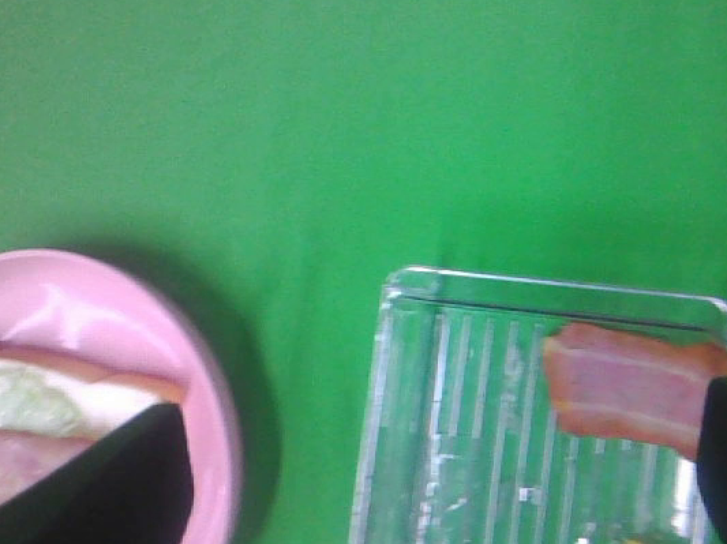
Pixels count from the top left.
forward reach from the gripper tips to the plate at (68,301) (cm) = 22
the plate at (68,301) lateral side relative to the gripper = left
